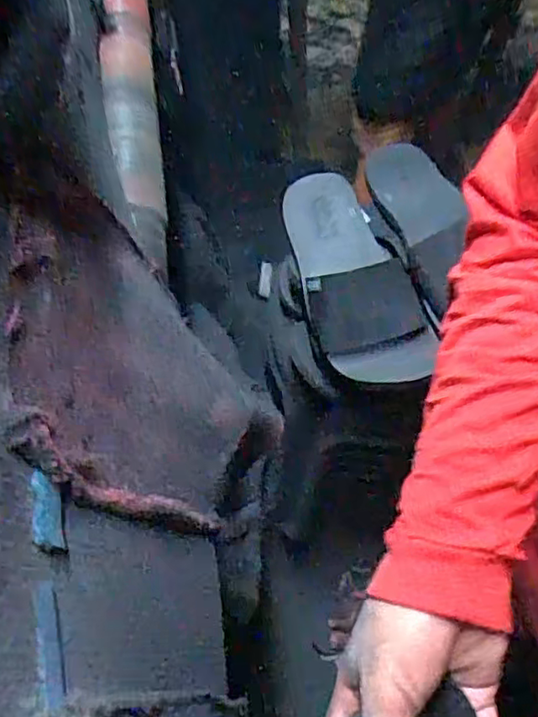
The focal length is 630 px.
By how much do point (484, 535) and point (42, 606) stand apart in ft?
0.69

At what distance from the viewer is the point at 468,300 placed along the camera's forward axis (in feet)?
1.15

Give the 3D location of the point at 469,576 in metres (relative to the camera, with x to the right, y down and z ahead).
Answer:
(0.098, 0.107, 0.302)

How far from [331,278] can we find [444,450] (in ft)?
1.09

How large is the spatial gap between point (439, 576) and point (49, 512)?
7.48 inches

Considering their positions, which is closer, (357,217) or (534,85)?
(534,85)

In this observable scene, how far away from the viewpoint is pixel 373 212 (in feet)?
2.30

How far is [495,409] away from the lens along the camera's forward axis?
322mm

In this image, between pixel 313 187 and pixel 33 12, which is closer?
pixel 33 12

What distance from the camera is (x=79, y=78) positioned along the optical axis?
38.6 cm

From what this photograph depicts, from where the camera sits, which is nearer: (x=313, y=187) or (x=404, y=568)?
(x=404, y=568)

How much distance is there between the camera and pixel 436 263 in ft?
2.08

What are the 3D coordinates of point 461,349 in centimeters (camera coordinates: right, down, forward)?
(10.6, -0.5, 34.6)

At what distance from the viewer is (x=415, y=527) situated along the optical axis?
311 mm

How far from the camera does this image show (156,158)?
0.42 meters

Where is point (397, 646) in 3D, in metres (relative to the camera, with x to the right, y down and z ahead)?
(0.060, 0.135, 0.288)

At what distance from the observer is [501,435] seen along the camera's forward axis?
0.32 m

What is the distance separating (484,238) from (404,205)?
0.35m

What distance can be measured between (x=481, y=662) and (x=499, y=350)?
0.516 ft

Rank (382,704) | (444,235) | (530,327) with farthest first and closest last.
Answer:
1. (444,235)
2. (530,327)
3. (382,704)

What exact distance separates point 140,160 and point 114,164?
0.84 inches

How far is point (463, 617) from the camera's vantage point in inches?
11.58

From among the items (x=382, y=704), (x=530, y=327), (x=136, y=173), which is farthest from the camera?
(x=136, y=173)
